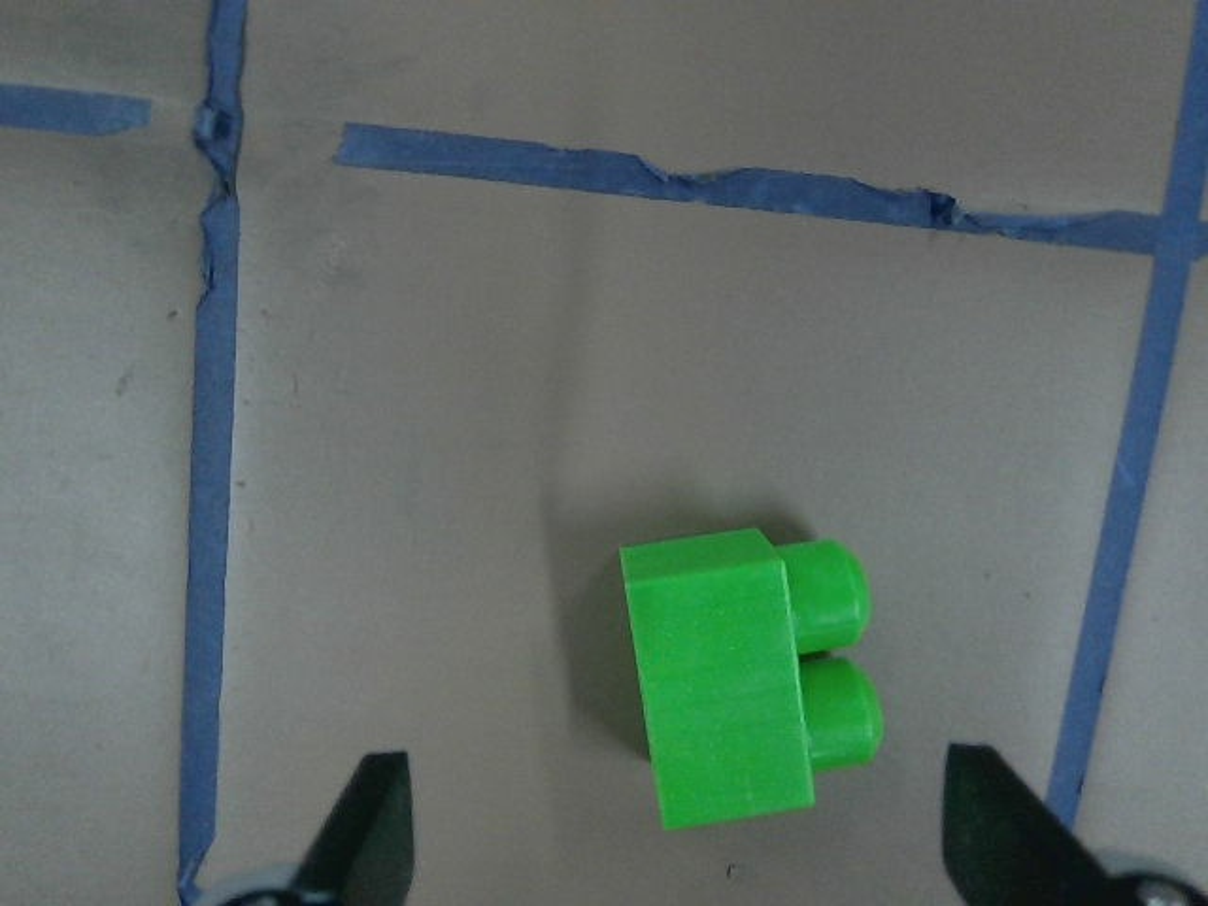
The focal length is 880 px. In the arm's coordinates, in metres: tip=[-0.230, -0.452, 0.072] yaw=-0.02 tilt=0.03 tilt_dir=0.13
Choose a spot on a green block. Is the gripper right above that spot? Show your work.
Green block: at (727, 608)
Spot straight below the gripper: (653, 682)
Offset right in the image ≈ 0.018 m
Offset up in the image ≈ 0.016 m
Image right, in the arm's axes = (cos(yaw), sin(yaw)) = (cos(-0.02), sin(-0.02)) = (1.000, -0.020)
Image up, in the arm's axes = (-sin(yaw), cos(yaw)) = (0.020, 1.000)
Move = offset right × image right + offset up × image up = 0.018 × (1.000, -0.020) + 0.016 × (0.020, 1.000) = (0.018, 0.016) m
Goal = tip + move = (-0.230, -0.452) + (0.018, 0.016) = (-0.212, -0.436) m
Length of the move = √(0.018² + 0.016²) = 0.024 m
Lined up (within 0.02 m)? 0.024 ≥ 0.02, so no
